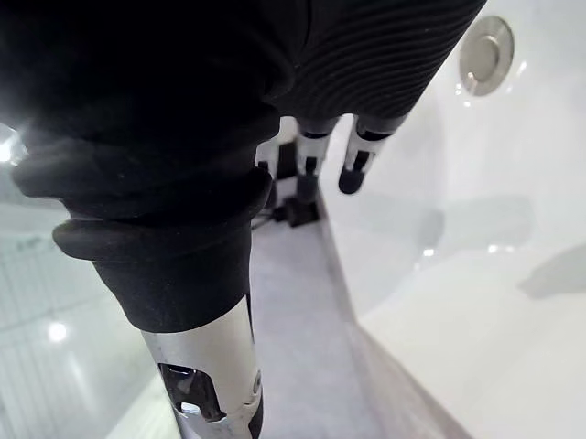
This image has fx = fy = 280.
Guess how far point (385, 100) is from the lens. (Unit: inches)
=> 3.5 in
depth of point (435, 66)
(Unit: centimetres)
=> 7.7 cm
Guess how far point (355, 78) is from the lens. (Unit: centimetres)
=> 7.8 cm
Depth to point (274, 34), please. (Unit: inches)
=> 1.8 in
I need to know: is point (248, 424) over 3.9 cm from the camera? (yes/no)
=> yes
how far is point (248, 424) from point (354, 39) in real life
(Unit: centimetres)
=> 11.1 cm
